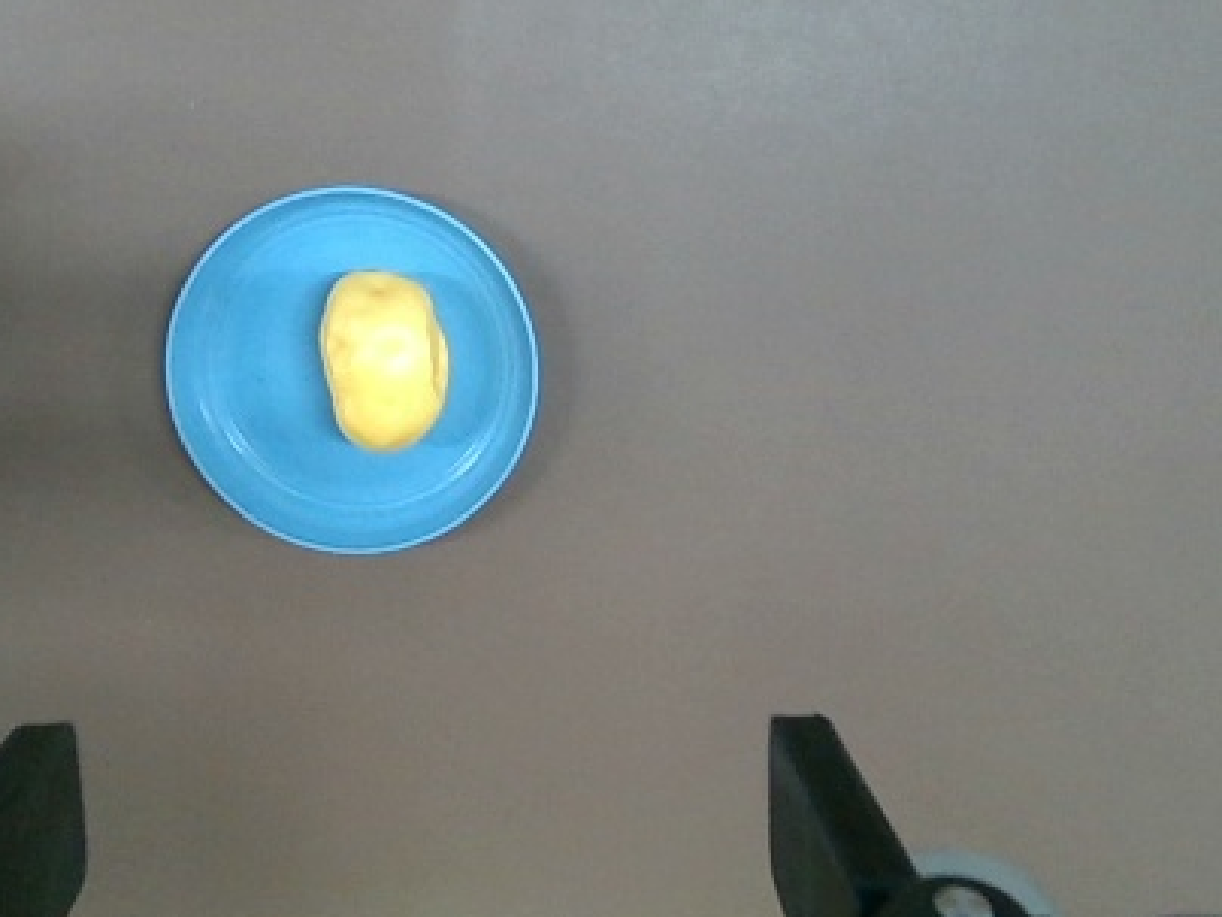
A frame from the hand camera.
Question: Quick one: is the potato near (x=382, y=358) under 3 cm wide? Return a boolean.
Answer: False

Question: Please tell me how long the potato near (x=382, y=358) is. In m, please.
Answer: 0.090

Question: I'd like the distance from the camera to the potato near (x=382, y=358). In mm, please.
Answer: 588

